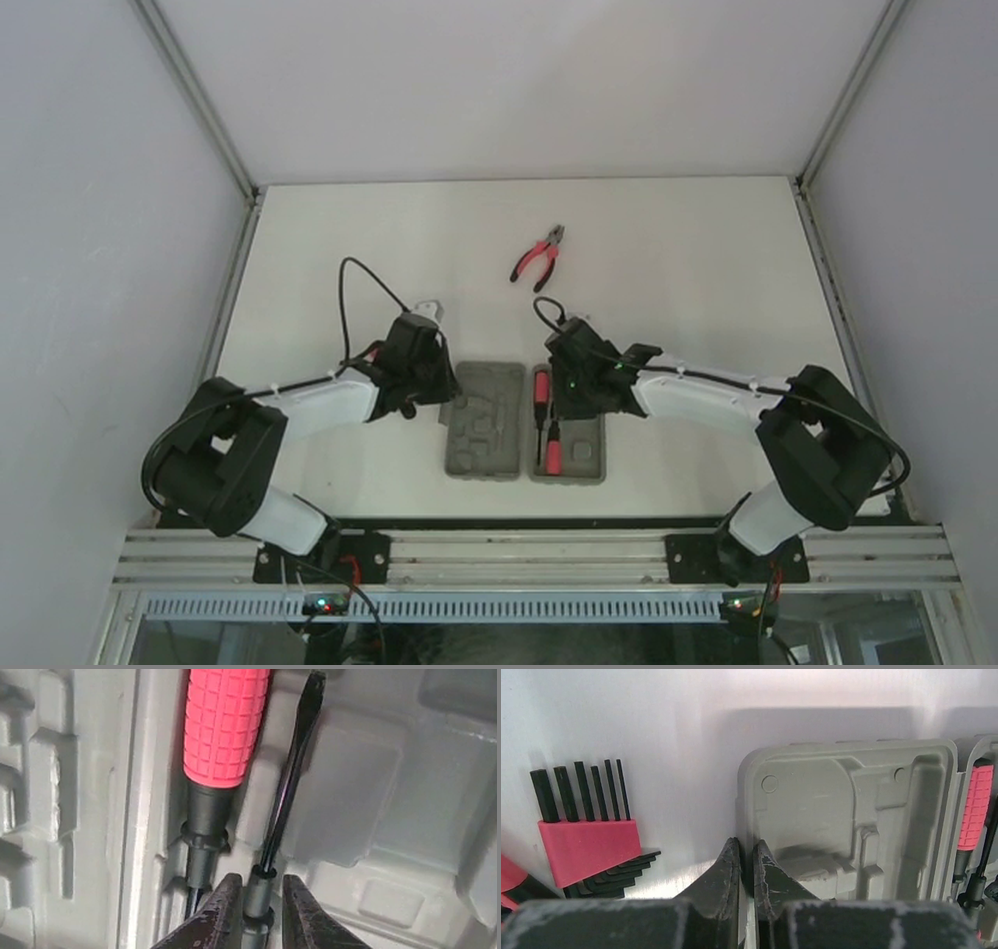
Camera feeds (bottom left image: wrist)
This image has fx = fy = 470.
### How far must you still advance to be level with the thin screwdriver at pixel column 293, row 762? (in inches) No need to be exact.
1in

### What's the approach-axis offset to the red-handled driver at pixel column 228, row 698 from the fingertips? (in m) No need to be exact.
0.03m

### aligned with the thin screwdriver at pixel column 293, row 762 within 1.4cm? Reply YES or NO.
NO

